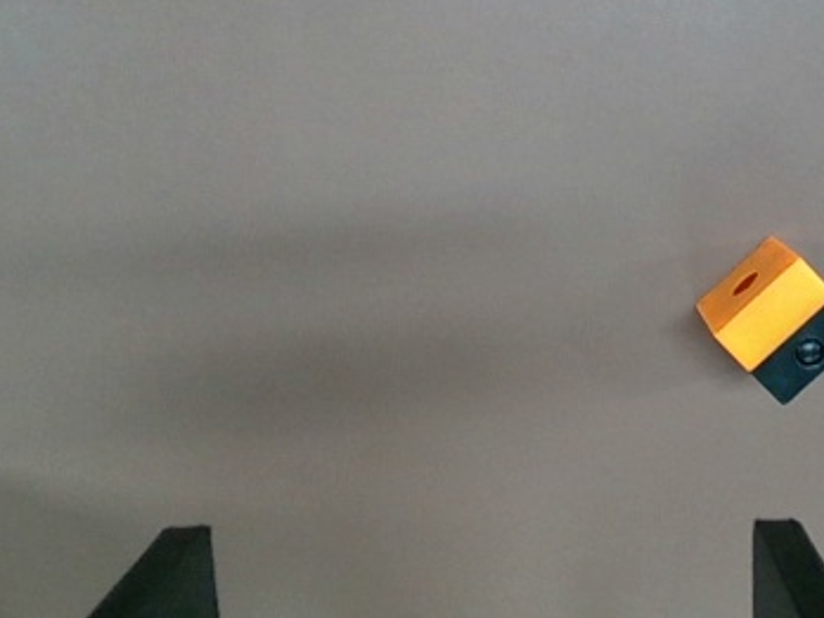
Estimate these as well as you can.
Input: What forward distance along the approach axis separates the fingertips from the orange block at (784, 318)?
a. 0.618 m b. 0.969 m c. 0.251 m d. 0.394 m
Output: d
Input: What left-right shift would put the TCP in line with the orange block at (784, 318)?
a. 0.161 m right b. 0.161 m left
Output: a
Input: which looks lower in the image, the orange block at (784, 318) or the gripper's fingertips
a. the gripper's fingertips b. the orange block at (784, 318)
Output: a
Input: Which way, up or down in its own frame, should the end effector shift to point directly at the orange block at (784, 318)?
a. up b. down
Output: b
